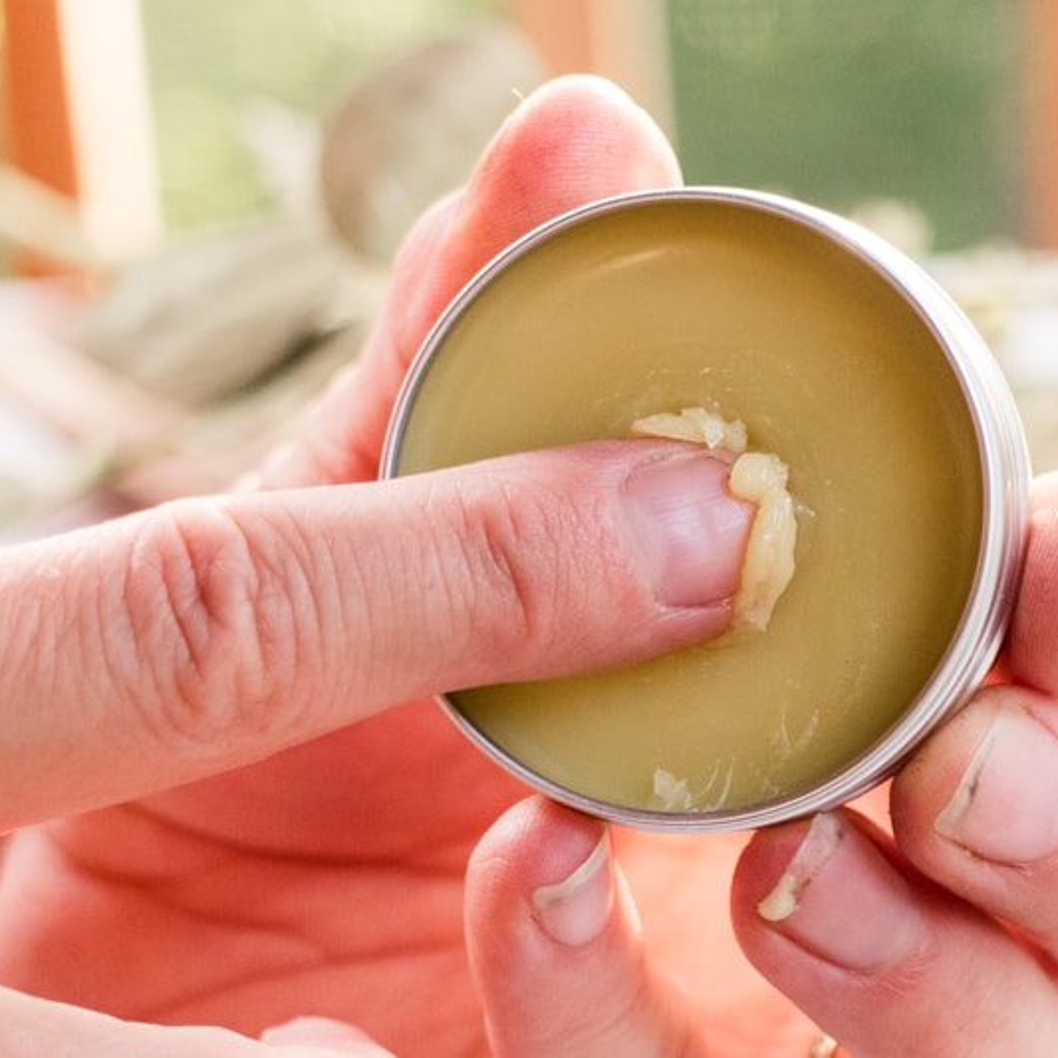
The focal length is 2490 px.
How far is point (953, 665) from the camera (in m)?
0.198
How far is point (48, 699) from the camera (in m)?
0.180
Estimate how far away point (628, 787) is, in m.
0.205
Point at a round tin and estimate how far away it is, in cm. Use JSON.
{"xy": [804, 403], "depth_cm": 20.3}
